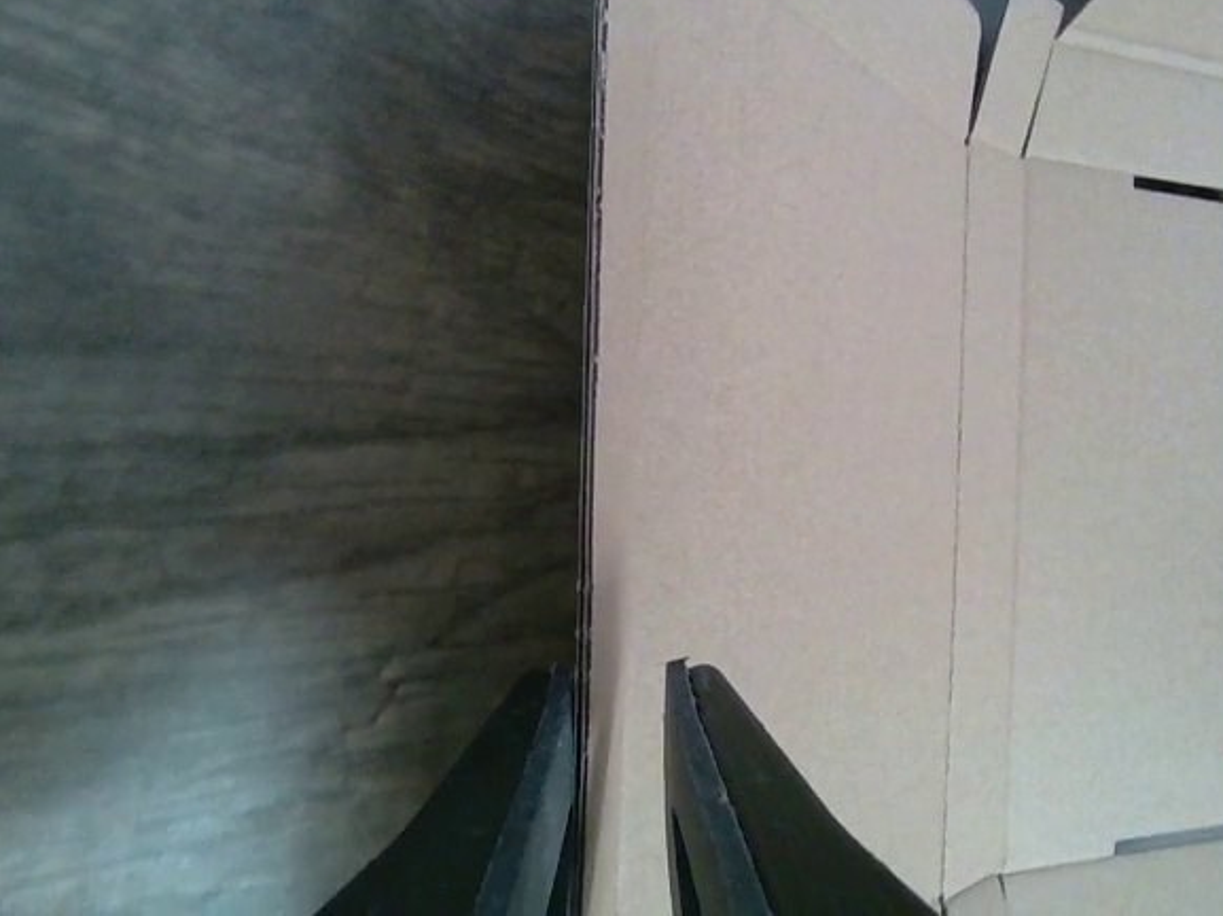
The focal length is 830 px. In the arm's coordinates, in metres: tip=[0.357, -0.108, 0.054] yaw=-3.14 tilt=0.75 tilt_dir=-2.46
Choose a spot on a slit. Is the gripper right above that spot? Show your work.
Slit: at (1162, 185)
Going straight down, the gripper lands at: (451, 634)
Offset right in the image ≈ 0.215 m
Offset up in the image ≈ 0.102 m
Image right, in the arm's axes = (cos(yaw), sin(yaw)) = (cos(-3.14), sin(-3.14)) = (-1.000, -0.002)
Image up, in the arm's axes = (-sin(yaw), cos(yaw)) = (0.002, -1.000)
Move = offset right * image right + offset up * image up = 0.215 * (-1.000, -0.002) + 0.102 * (0.002, -1.000) = (-0.215, -0.102) m
Goal = tip + move = (0.357, -0.108) + (-0.215, -0.102) = (0.142, -0.210) m
Length of the move = sqrt((-0.215)^2 + (-0.102)^2) = 0.238 m
Lined up (within 0.02 m)? 0.238 >= 0.02, so no
